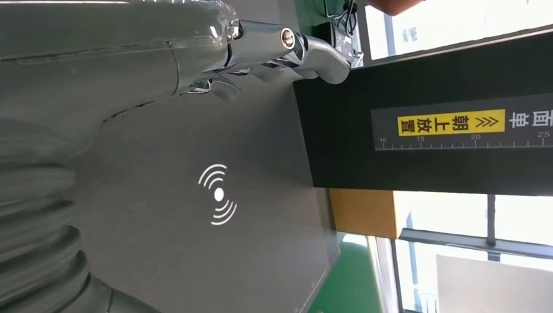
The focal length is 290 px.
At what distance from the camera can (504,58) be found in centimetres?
24.7

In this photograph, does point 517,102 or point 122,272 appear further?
point 517,102

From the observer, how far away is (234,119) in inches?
9.88

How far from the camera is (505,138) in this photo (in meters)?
0.27

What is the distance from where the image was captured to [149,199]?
0.17 metres

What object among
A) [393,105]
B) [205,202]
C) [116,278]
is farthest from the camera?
[393,105]

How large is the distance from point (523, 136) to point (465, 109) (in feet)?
0.17

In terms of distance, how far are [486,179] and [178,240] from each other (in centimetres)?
29.0

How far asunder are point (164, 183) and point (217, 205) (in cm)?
5.3

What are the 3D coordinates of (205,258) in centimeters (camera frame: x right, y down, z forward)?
(-5.2, 7.5, 21.0)

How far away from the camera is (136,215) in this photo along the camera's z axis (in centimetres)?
16.4

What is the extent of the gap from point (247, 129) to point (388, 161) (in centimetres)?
16.8

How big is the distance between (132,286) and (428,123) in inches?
11.45

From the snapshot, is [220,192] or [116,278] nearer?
[116,278]

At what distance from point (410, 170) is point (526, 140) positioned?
102 millimetres

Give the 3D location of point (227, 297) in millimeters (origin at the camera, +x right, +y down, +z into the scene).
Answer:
(-39, 112, 228)

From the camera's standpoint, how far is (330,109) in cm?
34.2

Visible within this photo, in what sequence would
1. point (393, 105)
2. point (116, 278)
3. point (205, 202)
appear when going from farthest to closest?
point (393, 105) → point (205, 202) → point (116, 278)

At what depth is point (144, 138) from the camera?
0.17 metres

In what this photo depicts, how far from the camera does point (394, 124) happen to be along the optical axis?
1.020 ft

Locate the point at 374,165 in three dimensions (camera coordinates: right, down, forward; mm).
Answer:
(115, 11, 339)

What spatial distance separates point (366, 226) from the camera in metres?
0.47

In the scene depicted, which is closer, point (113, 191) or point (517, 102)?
point (113, 191)
